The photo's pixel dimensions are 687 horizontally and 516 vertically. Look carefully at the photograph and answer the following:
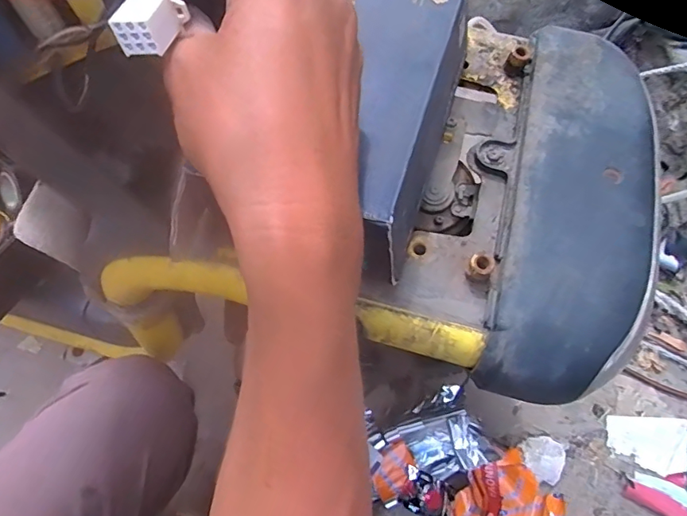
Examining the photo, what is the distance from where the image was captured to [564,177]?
31.3 cm

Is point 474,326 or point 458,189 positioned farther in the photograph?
point 458,189

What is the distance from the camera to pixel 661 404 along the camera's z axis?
0.79 m

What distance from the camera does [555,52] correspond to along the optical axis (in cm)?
35.3

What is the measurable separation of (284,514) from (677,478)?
2.562 ft

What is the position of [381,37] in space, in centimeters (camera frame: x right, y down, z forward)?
(2.2, -12.9, 28.8)

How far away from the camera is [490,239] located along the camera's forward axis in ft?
1.01

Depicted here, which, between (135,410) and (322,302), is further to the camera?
(135,410)

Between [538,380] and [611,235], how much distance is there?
0.10 m

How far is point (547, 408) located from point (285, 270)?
0.75 meters

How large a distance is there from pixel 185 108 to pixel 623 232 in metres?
0.25

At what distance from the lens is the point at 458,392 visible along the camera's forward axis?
2.449 ft

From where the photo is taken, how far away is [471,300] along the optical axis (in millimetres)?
293

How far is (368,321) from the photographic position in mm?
296

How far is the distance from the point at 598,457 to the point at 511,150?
2.131 feet

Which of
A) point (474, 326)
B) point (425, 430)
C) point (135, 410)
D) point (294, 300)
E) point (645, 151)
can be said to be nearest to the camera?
point (294, 300)

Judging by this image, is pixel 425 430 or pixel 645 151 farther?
pixel 425 430

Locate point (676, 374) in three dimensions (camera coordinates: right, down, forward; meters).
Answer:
(0.539, 0.189, 0.800)

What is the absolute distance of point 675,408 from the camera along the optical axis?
0.78m

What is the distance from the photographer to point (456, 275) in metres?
0.30

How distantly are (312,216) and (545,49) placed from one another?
0.895 feet

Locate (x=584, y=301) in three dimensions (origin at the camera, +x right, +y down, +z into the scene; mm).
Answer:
(135, 24, 277)

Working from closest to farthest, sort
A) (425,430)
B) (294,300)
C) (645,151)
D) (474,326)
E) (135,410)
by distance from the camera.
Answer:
1. (294,300)
2. (474,326)
3. (645,151)
4. (135,410)
5. (425,430)
